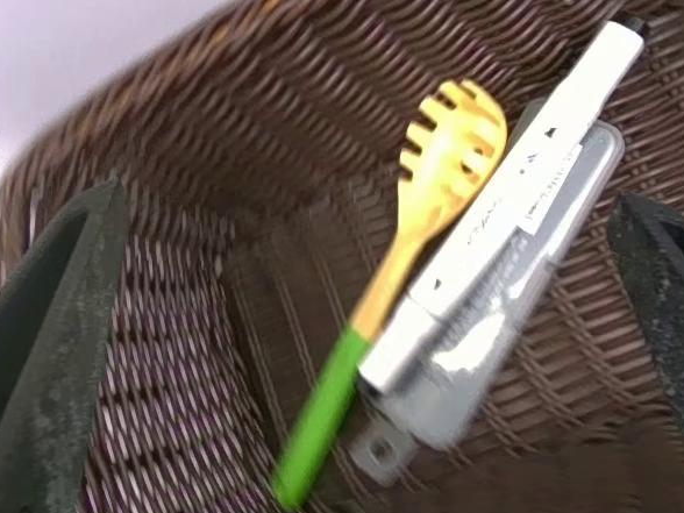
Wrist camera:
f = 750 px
camera-to-point (319, 307) minus camera-to-point (564, 134)?
Options: 33 mm | 49 mm
-> 49 mm
how far apart point (564, 134) and point (529, 166)
Options: 35 mm | 16 mm | 75 mm | 161 mm
-> 16 mm
Tell me how far into the scene point (529, 166) sits, measured from the camera.
Options: 125 mm | 264 mm
-> 264 mm
Does point (159, 453) fall at a range of less than 100 mm from the camera?
Options: No | Yes
-> No
Estimate depth: point (408, 63).
Options: 259 mm | 414 mm | 161 mm
-> 259 mm
